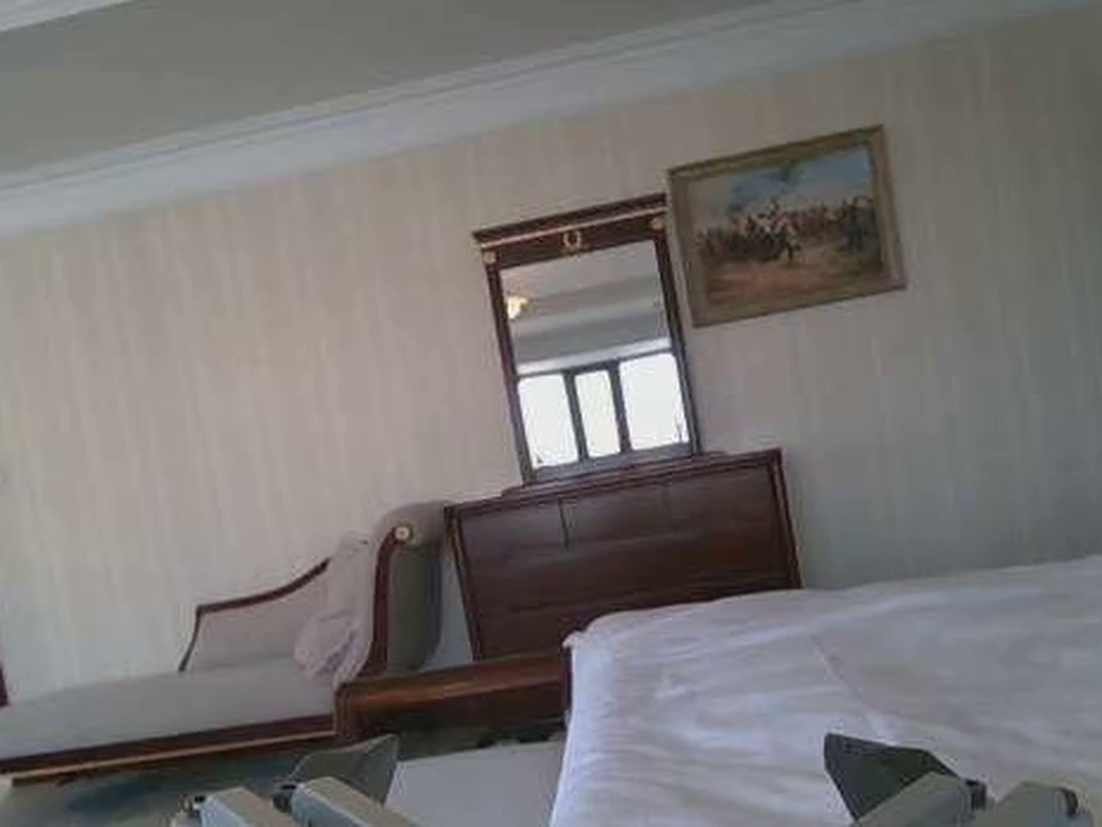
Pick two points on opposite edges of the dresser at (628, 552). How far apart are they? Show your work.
Actual size ≈ 113.4 cm
Opposite edges: (462, 581), (789, 524)
Apparent size = √((789 - 462)² + (581 - 524)²) = 332 px
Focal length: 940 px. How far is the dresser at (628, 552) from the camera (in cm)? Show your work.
Distance from the camera = focal length × actual size / apparent size = 940 × 113.4 / 332 = 321.1 cm
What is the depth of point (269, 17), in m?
2.92
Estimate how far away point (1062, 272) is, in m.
3.43
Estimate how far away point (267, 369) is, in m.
3.74
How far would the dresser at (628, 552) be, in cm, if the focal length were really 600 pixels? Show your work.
Distance from the camera = focal length × actual size / apparent size = 600 × 113.4 / 332 = 204.9 cm
